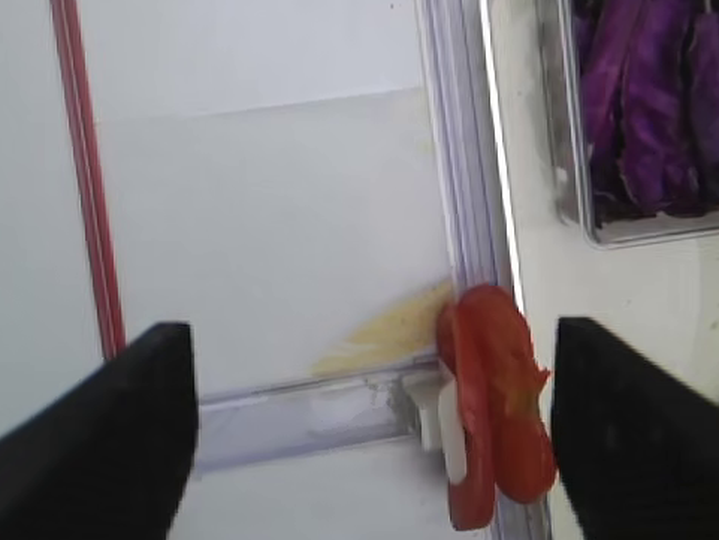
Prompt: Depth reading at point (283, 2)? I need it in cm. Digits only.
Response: 32.5

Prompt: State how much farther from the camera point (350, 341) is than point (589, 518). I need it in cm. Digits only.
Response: 24.2

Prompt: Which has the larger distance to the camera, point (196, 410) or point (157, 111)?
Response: point (157, 111)

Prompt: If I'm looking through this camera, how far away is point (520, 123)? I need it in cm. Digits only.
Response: 34.1

